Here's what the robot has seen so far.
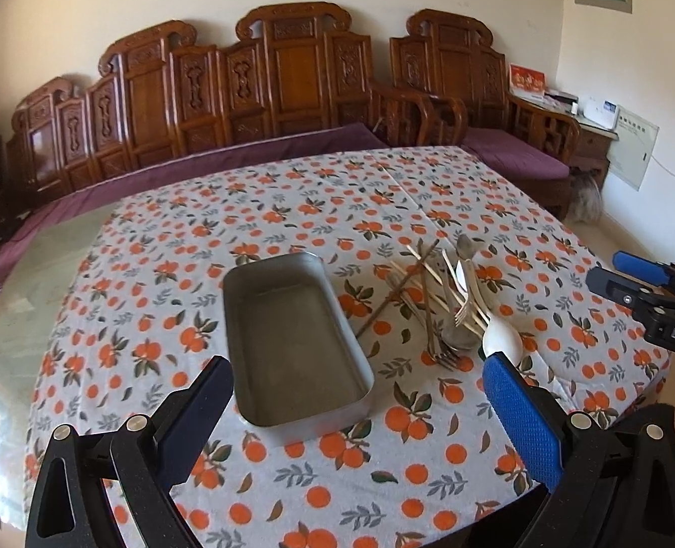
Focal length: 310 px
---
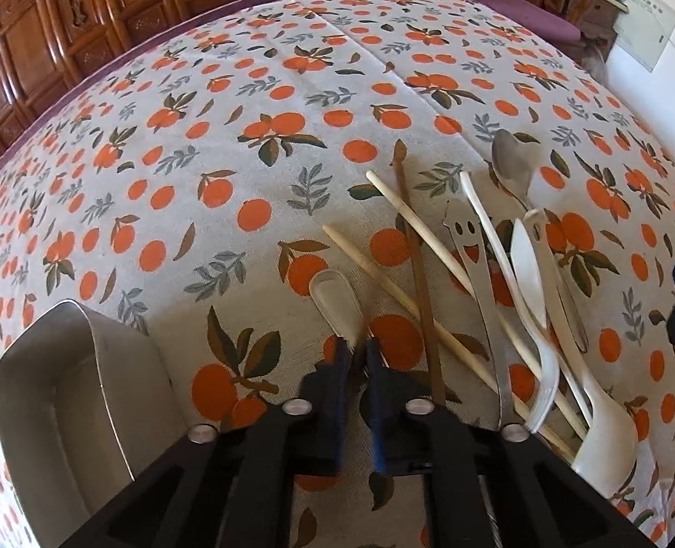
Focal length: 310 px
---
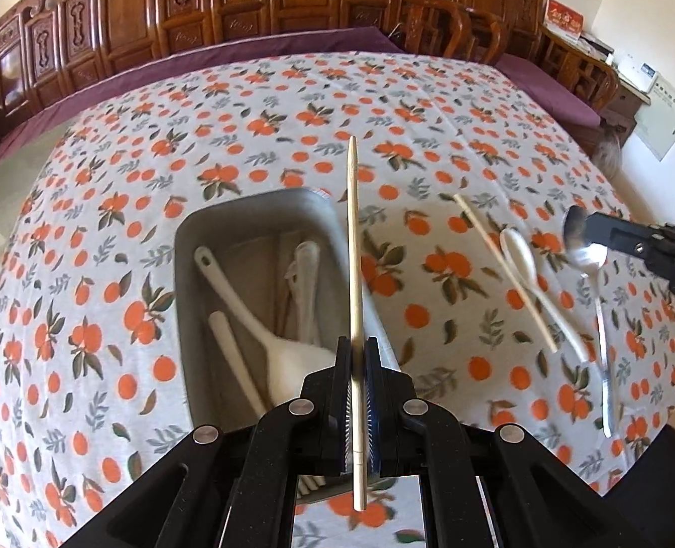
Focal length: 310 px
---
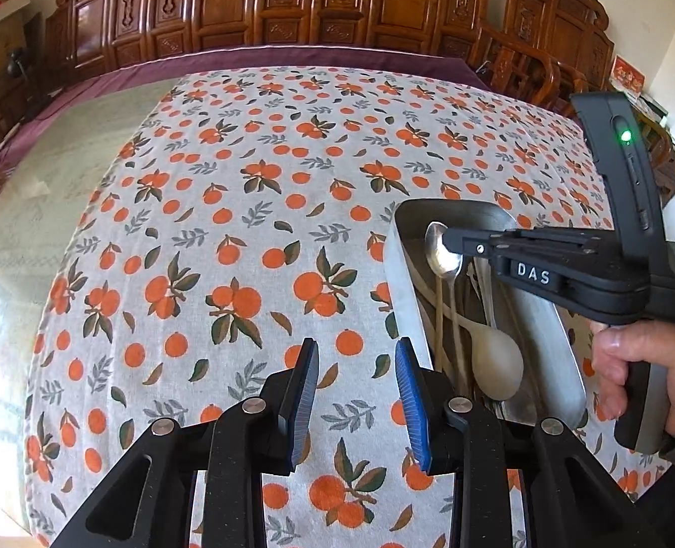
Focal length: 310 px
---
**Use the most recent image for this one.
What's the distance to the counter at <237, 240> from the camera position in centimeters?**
28.1 cm

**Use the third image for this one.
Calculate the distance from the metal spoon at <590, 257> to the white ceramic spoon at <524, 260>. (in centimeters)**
12.8 cm

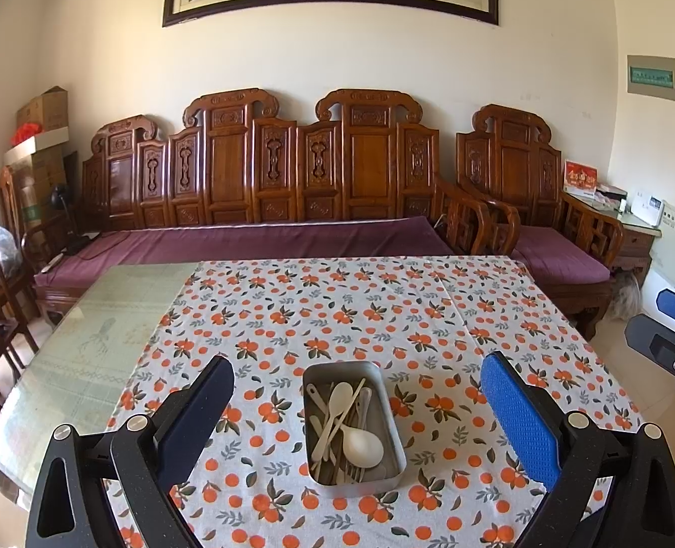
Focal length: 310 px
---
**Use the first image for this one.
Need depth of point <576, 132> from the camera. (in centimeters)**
95.3 cm

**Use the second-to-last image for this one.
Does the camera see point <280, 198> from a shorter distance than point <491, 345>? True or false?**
False

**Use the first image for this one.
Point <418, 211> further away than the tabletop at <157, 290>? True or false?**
True

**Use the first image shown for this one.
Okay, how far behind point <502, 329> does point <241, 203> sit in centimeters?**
28.3 cm

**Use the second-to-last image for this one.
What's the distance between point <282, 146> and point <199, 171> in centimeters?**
11.0 cm

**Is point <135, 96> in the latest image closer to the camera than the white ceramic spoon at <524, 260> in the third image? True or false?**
False

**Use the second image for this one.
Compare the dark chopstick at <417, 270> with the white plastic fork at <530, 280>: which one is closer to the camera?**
The white plastic fork

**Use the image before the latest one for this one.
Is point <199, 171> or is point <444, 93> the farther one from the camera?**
Point <444, 93>

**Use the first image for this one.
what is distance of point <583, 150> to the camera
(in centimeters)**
114.9 cm

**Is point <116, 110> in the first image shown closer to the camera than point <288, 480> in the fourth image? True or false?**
False

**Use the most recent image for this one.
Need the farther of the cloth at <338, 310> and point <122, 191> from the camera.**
Point <122, 191>

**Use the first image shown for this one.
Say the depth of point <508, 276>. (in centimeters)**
41.4 cm

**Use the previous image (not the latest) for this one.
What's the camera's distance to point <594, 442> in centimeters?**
18.4 cm

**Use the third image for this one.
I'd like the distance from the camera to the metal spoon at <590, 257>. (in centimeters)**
14.3 cm

